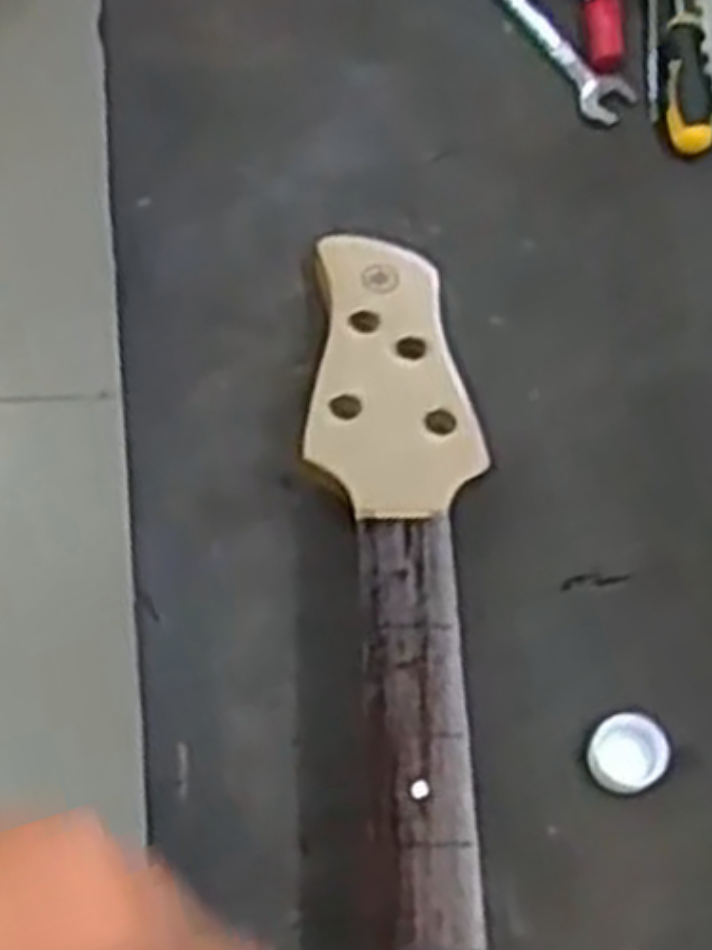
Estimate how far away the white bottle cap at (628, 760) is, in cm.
63.4
